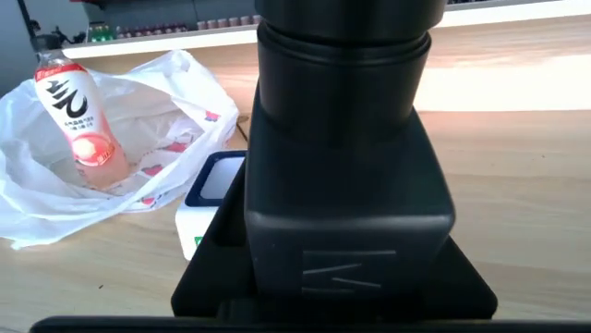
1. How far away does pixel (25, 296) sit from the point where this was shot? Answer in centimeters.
I'd say 30.1 cm.
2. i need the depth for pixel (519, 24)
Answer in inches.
Estimated at 17.4 in.
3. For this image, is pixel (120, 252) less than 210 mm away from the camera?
nope
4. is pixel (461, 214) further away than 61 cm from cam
nope
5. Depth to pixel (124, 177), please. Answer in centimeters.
Approximately 48.5 cm.
